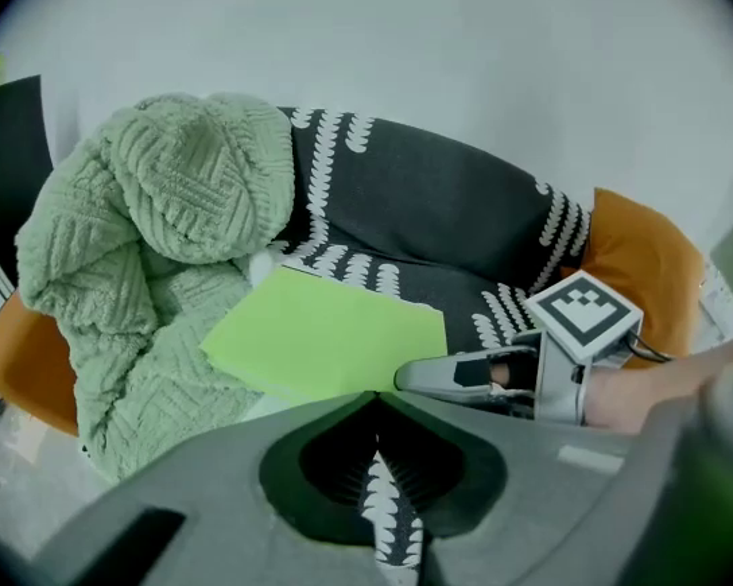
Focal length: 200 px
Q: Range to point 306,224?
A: Looks like 47.1cm.
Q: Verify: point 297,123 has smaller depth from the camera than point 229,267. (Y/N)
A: N
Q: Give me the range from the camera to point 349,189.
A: It's roughly 41.5cm from the lens.
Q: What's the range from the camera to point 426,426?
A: 6.8cm, roughly.
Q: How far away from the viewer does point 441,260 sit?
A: 48.2cm from the camera.
